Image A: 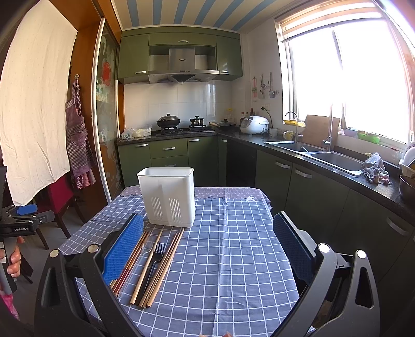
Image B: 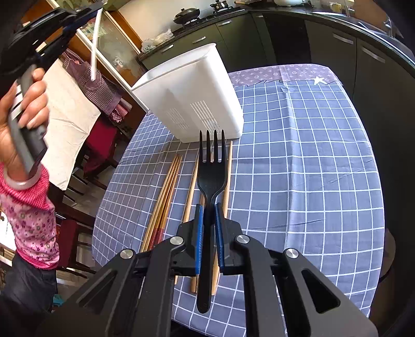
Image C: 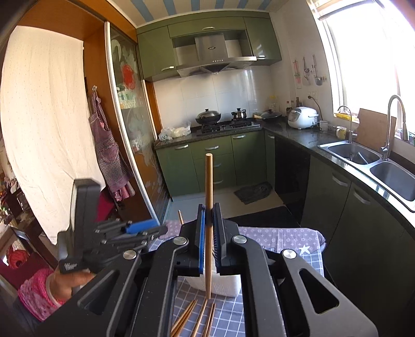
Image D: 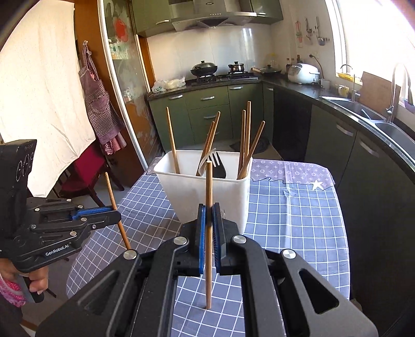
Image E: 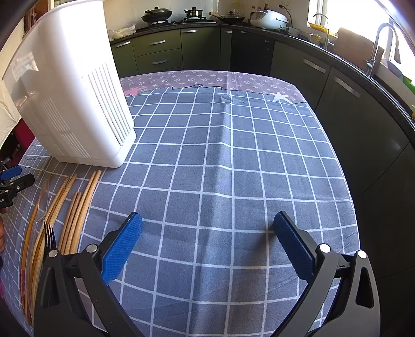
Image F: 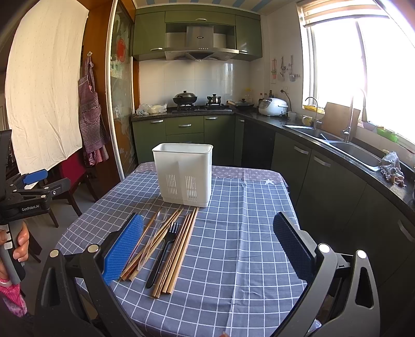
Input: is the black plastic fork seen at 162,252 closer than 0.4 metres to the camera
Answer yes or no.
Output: Yes.
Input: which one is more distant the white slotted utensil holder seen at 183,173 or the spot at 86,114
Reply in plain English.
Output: Between the white slotted utensil holder seen at 183,173 and the spot at 86,114, the greater distance from the camera belongs to the spot at 86,114.
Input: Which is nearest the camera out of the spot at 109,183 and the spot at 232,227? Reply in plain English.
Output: Between the spot at 232,227 and the spot at 109,183, the nearer to the camera turns out to be the spot at 232,227.
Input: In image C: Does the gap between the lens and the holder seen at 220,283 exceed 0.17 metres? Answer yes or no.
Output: Yes.
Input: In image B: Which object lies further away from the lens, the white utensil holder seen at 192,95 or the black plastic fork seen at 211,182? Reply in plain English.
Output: Of the white utensil holder seen at 192,95 and the black plastic fork seen at 211,182, the one farther from the camera is the white utensil holder.
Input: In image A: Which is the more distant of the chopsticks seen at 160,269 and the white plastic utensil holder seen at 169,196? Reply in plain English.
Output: Comparing the chopsticks seen at 160,269 with the white plastic utensil holder seen at 169,196, the object at greater depth is the white plastic utensil holder.
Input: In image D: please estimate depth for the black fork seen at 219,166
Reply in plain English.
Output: The camera is separated from the black fork seen at 219,166 by 0.26 metres.
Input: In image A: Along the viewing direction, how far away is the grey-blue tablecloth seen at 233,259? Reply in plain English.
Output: The distance from the camera to the grey-blue tablecloth seen at 233,259 comes out to 0.31 metres.
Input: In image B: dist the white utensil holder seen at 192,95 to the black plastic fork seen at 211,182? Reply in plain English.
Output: A straight line from the white utensil holder seen at 192,95 to the black plastic fork seen at 211,182 would be 0.13 metres long.
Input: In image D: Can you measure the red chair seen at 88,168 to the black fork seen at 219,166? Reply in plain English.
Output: Measured point to point, the red chair seen at 88,168 and the black fork seen at 219,166 are 1.31 metres apart.
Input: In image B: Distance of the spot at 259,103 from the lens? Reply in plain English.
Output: Looking through the camera, the spot at 259,103 is about 0.29 metres away.
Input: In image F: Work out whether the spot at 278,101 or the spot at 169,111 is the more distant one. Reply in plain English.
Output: As for the spot at 278,101 and the spot at 169,111, the farther away is the spot at 169,111.
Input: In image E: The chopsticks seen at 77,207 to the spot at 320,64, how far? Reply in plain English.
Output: distance from the chopsticks seen at 77,207 to the spot at 320,64 is roughly 0.80 metres
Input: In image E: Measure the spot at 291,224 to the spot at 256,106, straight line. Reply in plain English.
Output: The estimated distance from the spot at 256,106 to the spot at 291,224 is 0.17 metres.
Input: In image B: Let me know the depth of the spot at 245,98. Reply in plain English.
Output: The spot at 245,98 has a depth from the camera of 0.32 metres.
